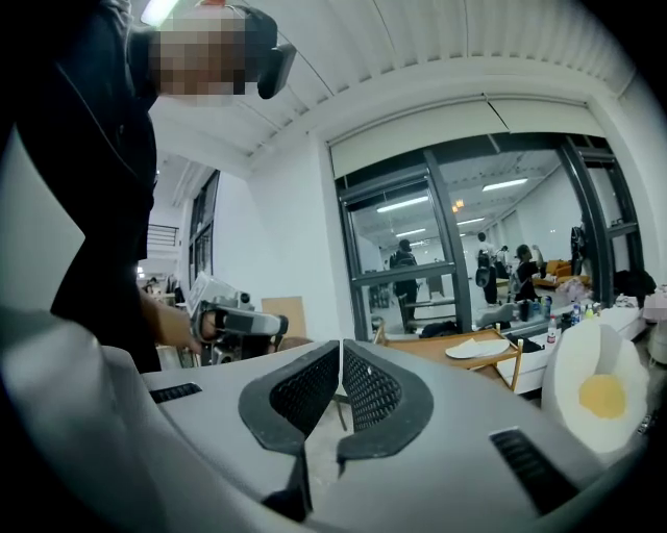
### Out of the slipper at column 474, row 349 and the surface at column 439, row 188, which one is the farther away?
the surface at column 439, row 188

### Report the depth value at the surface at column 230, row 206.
214cm

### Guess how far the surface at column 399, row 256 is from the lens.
139cm

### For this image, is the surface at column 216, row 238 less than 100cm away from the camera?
nope

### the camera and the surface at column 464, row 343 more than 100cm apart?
nope

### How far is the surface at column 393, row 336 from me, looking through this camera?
158cm

